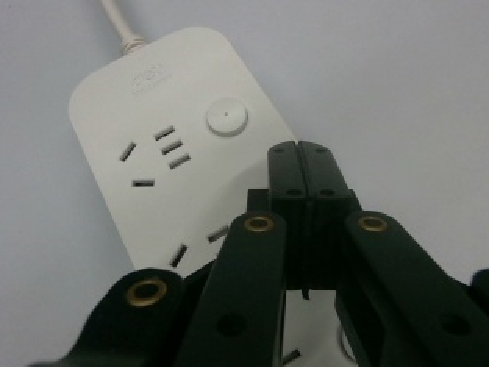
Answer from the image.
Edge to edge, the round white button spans 1.5 centimeters.
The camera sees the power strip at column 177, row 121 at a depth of 12.5 centimeters.
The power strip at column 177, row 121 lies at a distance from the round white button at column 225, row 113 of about 1.8 centimeters.
